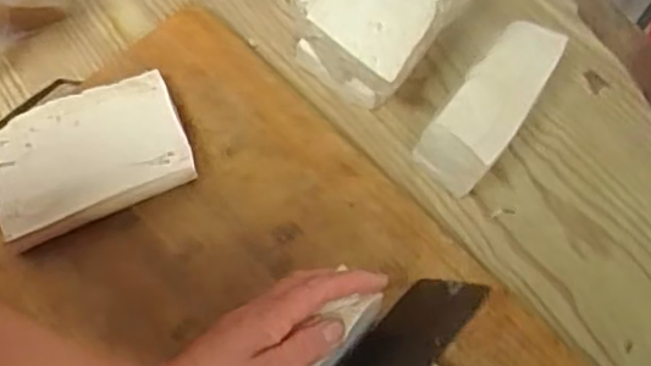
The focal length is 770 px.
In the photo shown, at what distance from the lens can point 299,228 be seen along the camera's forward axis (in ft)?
1.813

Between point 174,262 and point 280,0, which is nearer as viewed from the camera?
point 174,262

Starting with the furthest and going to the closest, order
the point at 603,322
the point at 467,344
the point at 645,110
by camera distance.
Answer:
the point at 645,110, the point at 603,322, the point at 467,344

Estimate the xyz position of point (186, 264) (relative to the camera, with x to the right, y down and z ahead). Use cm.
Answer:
(-9.8, 5.7, 54.3)

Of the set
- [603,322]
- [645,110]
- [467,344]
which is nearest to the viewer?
[467,344]

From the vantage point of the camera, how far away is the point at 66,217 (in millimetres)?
523

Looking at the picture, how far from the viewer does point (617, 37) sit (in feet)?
2.139

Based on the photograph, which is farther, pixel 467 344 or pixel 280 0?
pixel 280 0

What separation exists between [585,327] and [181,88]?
350 mm

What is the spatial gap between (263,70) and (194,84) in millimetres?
54

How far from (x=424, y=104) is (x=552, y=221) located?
136 millimetres

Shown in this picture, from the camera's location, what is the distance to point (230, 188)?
1.838 feet

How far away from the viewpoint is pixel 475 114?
546 mm

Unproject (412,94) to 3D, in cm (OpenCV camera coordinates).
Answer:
(7.0, -7.2, 62.7)

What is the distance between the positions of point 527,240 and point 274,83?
0.226 metres

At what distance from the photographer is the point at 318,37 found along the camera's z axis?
0.544 metres

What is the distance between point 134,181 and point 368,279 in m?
0.181

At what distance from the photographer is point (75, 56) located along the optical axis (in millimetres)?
628

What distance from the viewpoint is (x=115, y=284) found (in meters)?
0.537

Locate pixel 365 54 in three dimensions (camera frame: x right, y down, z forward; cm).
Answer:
(2.8, -9.0, 54.2)

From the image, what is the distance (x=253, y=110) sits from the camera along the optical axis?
0.590 meters

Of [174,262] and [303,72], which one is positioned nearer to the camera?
[174,262]

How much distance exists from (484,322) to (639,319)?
13.1 centimetres
